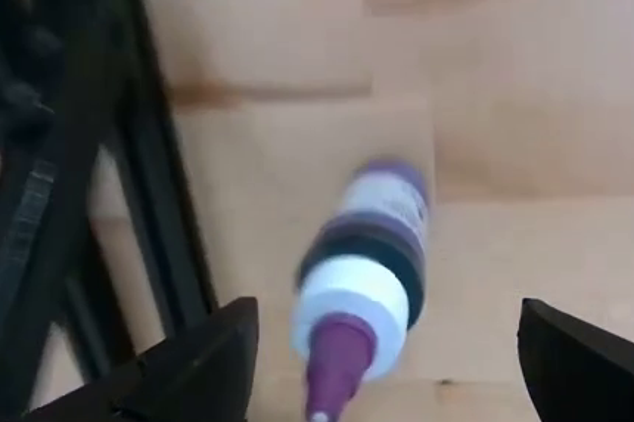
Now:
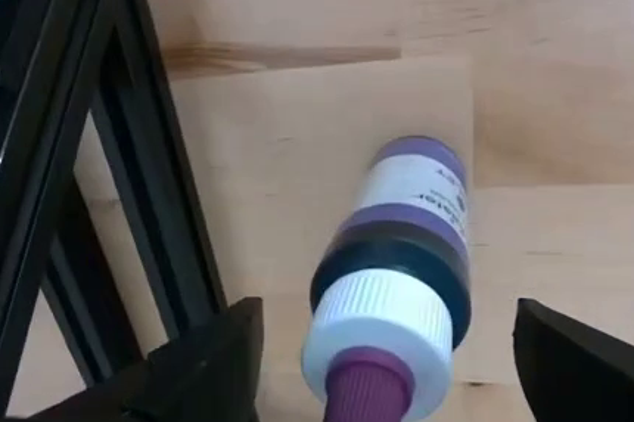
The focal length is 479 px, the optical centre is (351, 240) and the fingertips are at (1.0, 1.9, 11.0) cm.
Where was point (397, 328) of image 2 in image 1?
[365, 300]
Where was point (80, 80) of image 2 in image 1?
[104, 114]
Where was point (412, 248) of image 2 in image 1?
[379, 243]
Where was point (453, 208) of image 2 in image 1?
[413, 217]
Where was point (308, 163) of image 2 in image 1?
[295, 182]
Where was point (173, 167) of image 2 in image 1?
[176, 188]
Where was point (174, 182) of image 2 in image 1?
[177, 201]
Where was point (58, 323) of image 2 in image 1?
[69, 344]
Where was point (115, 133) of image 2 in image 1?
[129, 161]
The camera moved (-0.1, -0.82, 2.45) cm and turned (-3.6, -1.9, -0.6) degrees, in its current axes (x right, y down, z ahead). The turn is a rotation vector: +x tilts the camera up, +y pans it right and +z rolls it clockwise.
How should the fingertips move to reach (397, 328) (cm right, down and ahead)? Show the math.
Same point in image 1: (365, 300)
Lens distortion: small
Without the rotation = (365, 300) rotated by (3.6, 1.9, 0.6) degrees = (380, 270)
Shift in y = 270 - 328 = -58 px
Pixels from centre = 270 - 240 = 30 px
Depth = (focal length * move down - pixels from centre * move ahead) / shift = (479 * (-0.82) - 30 * 2.45) / (-58) = (-392.78 - 73.5) / (-58) = -466.28 / (-58) = 8.0 cm
Right of the camera = (x - centre x) * depth / focal length = (397 - 351) * 8.0 / 479 = 0.8 cm
Down from the camera = (y - centre y) * depth / focal length = (328 - 240) * 8.0 / 479 = 1.5 cm
From the fingertips = (right, down, depth) - fingertips = (0.8, 1.5, 8.0) - (1.0, 1.9, 11.0) = (-0.2, -0.4, -3.0) cm
Is that point where the fingertips would close? maybe
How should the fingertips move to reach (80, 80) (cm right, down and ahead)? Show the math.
Same point in image 1: (104, 114)
Lens distortion: small
Without the rotation = (104, 114) rotated by (3.6, 1.9, 0.6) degrees = (121, 81)
Shift in x = 121 - 80 = 41 px
Pixels from centre = 121 - 351 = -230 px
Depth = (focal length * move right - pixels from centre * move ahead) / shift = (479 * (-0.1) - (-230) * 2.45) / 41 = (-47.9 - (-563.5)) / 41 = 515.6 / 41 = 12.6 cm
Right of the camera = (x - centre x) * depth / focal length = (80 - 351) * 12.6 / 479 = -7.1 cm
Down from the camera = (y - centre y) * depth / focal length = (80 - 240) * 12.6 / 479 = -4.2 cm
From the fingertips = (right, down, depth) - fingertips = (-7.1, -4.2, 12.6) - (1.0, 1.9, 11.0) = (-8.1, -6.1, 1.6) cm
Is that point where the fingertips would close? no
